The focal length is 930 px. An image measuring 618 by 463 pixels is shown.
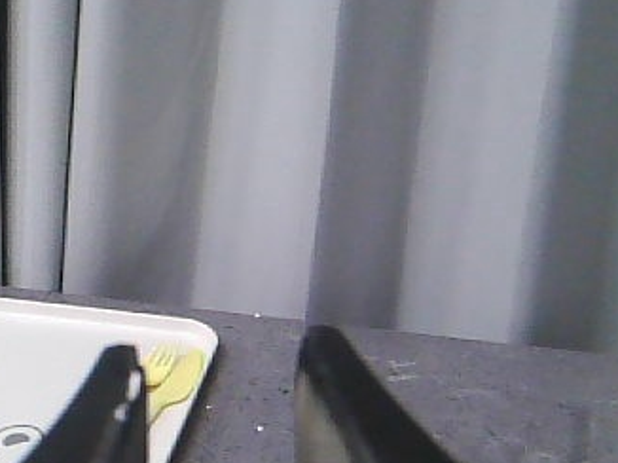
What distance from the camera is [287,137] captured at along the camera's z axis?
0.771 m

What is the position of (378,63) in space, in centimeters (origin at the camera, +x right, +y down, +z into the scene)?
(5.6, -13.5, 75.0)

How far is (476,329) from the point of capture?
0.813m

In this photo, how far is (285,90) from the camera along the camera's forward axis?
0.759 m

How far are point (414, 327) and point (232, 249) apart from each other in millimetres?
173

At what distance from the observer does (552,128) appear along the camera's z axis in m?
0.736

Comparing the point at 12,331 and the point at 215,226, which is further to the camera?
the point at 215,226

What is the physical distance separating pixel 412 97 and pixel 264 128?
12.4cm

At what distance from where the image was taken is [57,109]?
0.760 m

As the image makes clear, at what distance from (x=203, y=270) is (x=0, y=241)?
0.185m

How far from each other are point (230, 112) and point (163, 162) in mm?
75

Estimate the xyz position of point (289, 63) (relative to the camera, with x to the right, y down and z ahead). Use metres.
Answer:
(-0.016, -0.135, 0.749)

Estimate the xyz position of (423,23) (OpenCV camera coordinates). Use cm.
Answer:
(9.1, -16.6, 74.8)

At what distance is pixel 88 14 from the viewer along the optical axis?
28.63 inches

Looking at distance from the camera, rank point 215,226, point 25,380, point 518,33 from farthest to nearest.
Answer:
point 215,226 > point 518,33 > point 25,380

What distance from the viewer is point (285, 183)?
2.579 ft

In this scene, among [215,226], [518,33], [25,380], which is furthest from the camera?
[215,226]

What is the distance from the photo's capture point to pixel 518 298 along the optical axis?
788 millimetres

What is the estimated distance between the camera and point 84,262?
812 millimetres

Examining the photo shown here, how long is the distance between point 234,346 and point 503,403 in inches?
8.02

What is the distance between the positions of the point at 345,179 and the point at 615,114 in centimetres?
21.3

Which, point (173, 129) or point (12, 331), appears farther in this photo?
point (173, 129)

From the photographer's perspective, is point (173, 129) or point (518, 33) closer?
point (518, 33)
